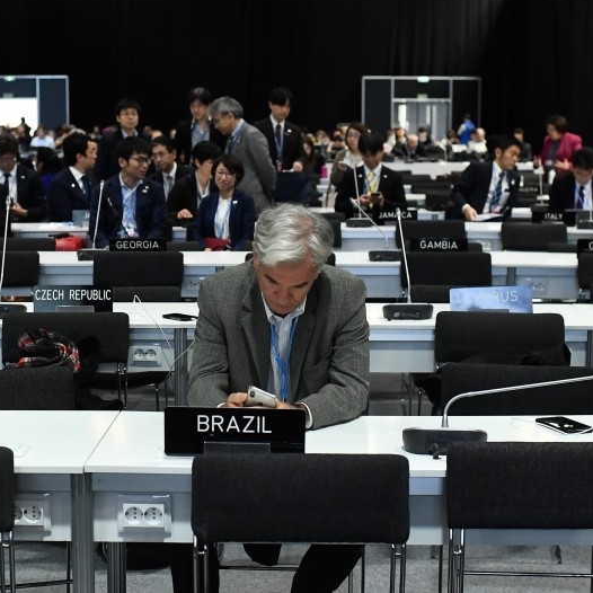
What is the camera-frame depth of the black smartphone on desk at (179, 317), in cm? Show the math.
Opposite edges: (162, 314), (196, 319)
Real size across the line of sight ≈ 12.8 cm
Apparent size = √((196 - 162)² + (319 - 314)²) = 34 px
Focal length ≈ 1280 px
Distance from the camera = focal length · real size / apparent size = 1280 · 12.8 / 34 = 481.9 cm
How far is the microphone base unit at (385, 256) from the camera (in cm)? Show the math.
Opposite edges: (368, 255), (402, 255)
Real size across the line of sight ≈ 17.7 cm
Apparent size = 402 - 368 = 34 px
Distance from the camera = focal length · real size / apparent size = 1280 · 17.7 / 34 = 666.4 cm
